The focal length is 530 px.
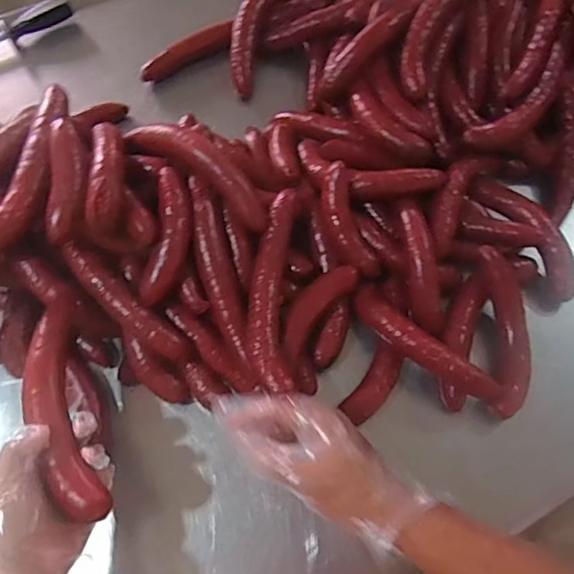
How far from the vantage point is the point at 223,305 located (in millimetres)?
641

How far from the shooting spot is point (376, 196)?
28.23 inches

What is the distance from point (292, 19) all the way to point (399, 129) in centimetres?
31.2

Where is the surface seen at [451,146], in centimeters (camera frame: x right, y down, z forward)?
(23.4, -20.0, 75.5)

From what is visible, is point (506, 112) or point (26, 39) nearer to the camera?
point (506, 112)

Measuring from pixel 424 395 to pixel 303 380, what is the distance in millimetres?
156

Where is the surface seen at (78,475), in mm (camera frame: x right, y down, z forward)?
(-197, 178, 499)

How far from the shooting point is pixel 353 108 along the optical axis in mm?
766

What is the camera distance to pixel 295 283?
0.68 m

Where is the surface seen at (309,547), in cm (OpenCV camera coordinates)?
(2.6, 30.4, 61.7)

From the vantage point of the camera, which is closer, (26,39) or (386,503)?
(386,503)

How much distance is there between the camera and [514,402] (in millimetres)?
658

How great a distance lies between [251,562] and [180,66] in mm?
743

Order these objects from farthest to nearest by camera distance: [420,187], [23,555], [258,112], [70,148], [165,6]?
[165,6]
[258,112]
[420,187]
[70,148]
[23,555]

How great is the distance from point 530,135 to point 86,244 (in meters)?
0.65

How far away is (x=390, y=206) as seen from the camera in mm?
713

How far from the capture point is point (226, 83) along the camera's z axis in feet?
2.90

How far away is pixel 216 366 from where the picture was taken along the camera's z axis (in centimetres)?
65.2

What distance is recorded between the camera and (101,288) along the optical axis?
621 mm

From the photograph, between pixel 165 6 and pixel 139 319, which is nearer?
pixel 139 319

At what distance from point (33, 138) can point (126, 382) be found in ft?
1.04

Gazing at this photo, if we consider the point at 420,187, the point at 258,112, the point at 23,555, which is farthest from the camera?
the point at 258,112

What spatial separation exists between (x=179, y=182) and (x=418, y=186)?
1.019ft
